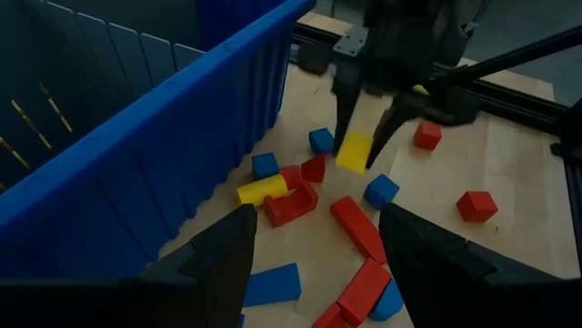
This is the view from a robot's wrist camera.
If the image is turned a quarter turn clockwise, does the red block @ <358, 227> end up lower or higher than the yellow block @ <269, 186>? lower
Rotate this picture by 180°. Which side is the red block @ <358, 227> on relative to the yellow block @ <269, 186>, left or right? left
